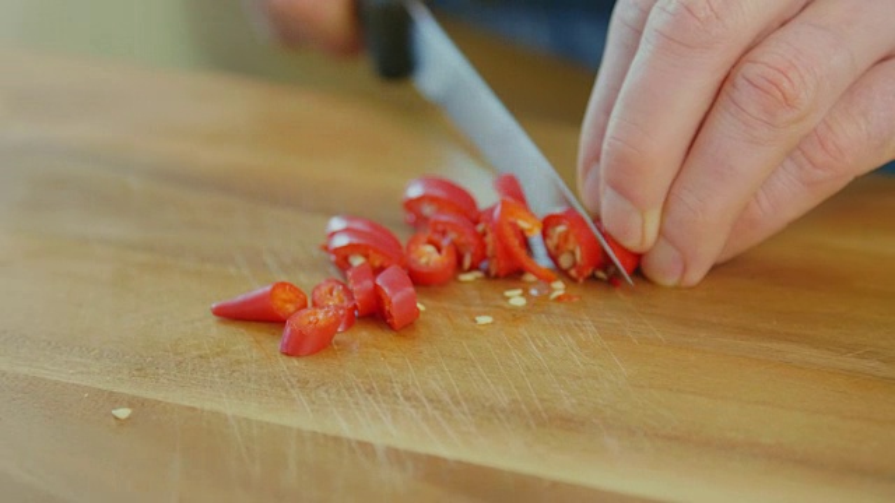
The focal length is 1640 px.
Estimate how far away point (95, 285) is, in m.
0.352
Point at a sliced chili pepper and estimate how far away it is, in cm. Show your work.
Location: (263, 303)
Opposite edges: (211, 312), (306, 296)
Span in the image = sqrt((306 - 211)^2 + (312 - 296)^2) = 96 px
True span: about 2.0 cm
Distance = focal length * true span / span in the image = 1640 * 2.0 / 96 = 34.2 cm
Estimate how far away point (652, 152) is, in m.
0.328
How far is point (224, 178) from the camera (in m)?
0.414
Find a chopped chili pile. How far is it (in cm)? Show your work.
Location: (430, 263)
Opposite edges: (211, 309), (597, 225)
Span in the image = sqrt((597 - 211)^2 + (309 - 225)^2) = 395 px
True span: about 8.5 cm
Distance = focal length * true span / span in the image = 1640 * 8.5 / 395 = 35.3 cm
